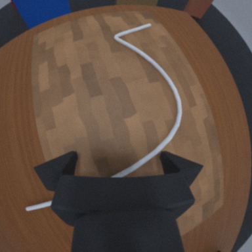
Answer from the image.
depth to the point at 53,85: 14.7 cm
the point at 118,55 distance to camera: 16.7 cm
the point at 142,37 distance from lens: 18.0 cm
distance camera to the point at 73,16: 17.1 cm
the point at 53,85 ↔ the point at 142,37 distance: 18.0 cm
depth of the point at 88,15: 17.5 cm
camera depth of the point at 9,101: 13.3 cm
